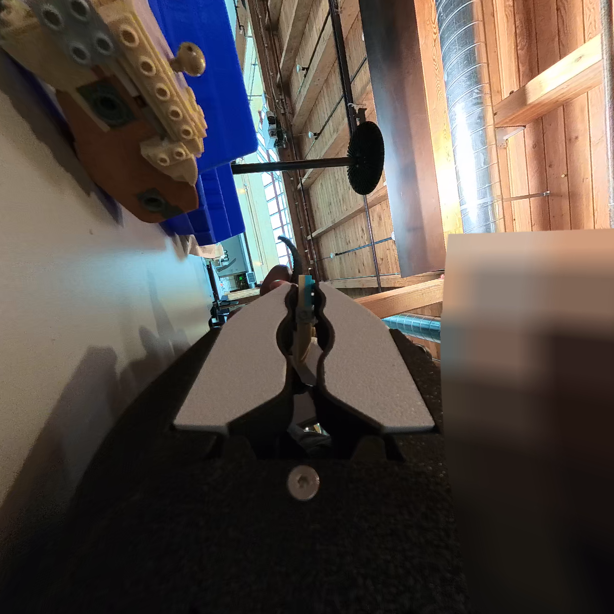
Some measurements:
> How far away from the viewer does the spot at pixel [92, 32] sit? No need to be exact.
3 inches
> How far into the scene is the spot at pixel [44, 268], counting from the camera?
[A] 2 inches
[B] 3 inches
B
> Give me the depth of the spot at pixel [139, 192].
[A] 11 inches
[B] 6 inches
B
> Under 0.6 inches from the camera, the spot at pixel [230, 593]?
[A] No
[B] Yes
A
